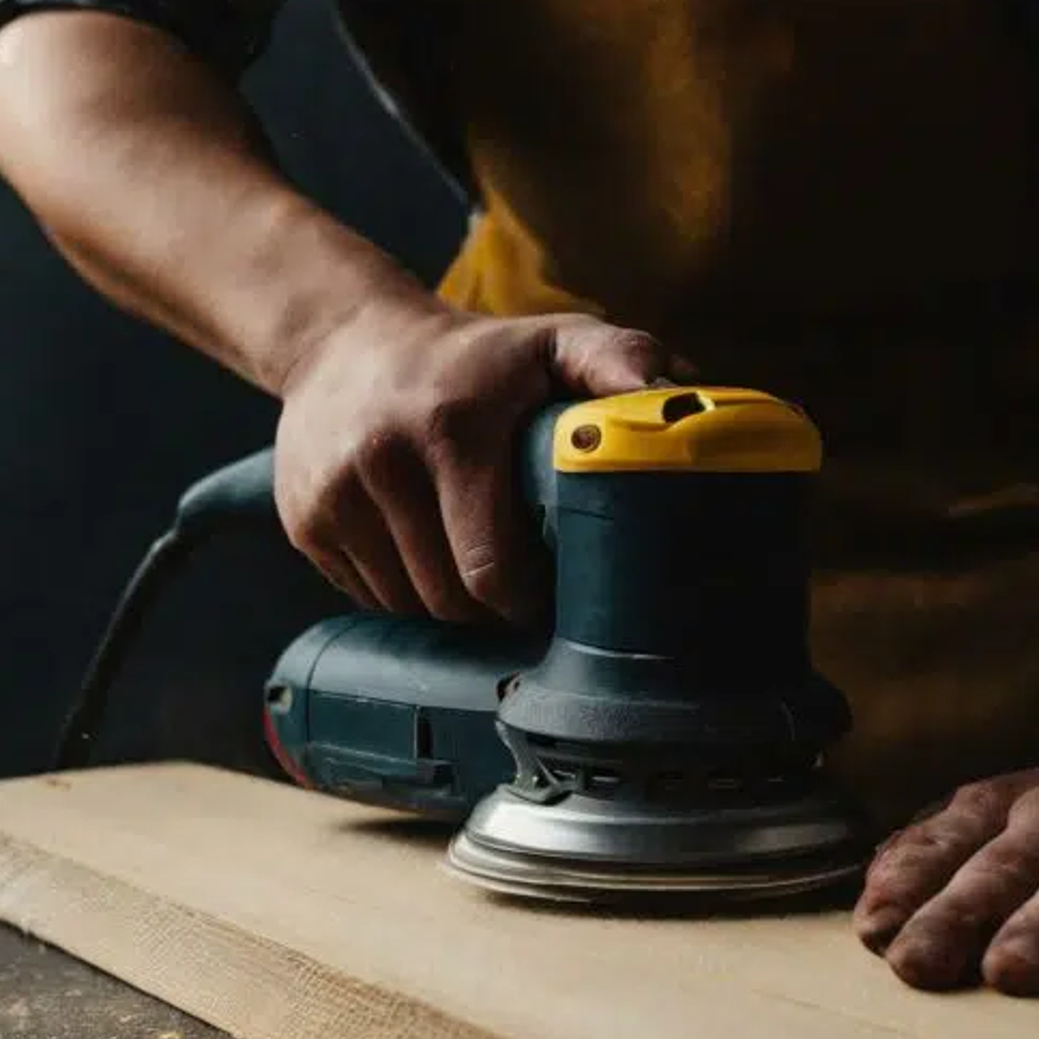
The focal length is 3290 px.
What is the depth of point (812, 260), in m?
1.289
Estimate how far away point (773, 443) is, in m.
0.994
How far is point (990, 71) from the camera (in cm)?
127.5
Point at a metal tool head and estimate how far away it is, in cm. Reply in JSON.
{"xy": [655, 851], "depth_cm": 101.7}
